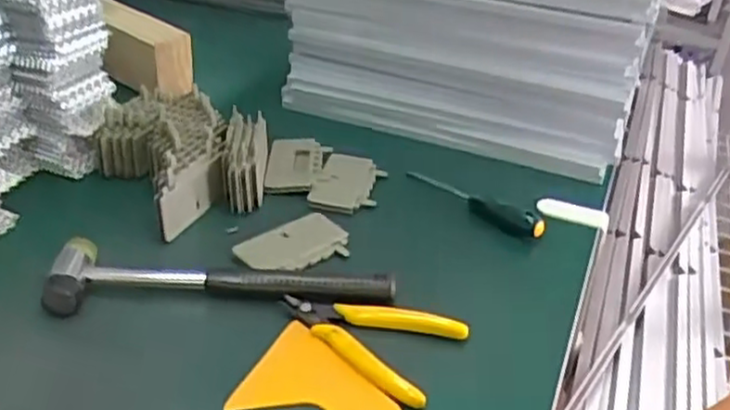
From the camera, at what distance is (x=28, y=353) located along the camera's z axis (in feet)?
1.512

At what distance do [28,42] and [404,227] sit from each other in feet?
1.107

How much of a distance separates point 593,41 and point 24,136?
490 millimetres

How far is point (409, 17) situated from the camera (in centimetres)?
66.3

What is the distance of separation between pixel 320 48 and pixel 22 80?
10.87 inches

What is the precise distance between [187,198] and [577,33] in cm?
35.7

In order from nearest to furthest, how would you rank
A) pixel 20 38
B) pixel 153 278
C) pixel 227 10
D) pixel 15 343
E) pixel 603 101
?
pixel 15 343 → pixel 153 278 → pixel 20 38 → pixel 603 101 → pixel 227 10

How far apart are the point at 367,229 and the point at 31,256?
25.8cm

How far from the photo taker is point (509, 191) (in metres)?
0.665

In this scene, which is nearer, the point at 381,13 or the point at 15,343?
the point at 15,343

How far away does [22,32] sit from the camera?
0.576m

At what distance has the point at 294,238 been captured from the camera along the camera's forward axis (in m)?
0.565

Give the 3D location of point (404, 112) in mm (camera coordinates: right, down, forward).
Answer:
(39, -90, 709)

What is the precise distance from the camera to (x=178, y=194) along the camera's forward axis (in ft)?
1.852

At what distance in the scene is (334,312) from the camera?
0.498 m

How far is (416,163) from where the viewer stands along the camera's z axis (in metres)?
0.679

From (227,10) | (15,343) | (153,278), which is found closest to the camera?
(15,343)

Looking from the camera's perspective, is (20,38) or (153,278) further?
(20,38)

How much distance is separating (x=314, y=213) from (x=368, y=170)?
0.266 feet

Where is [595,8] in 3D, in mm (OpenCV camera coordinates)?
(196, -166, 616)

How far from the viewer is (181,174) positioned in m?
0.565

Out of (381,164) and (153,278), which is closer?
(153,278)

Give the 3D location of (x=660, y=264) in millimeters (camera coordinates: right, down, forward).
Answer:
(335, 68, 825)
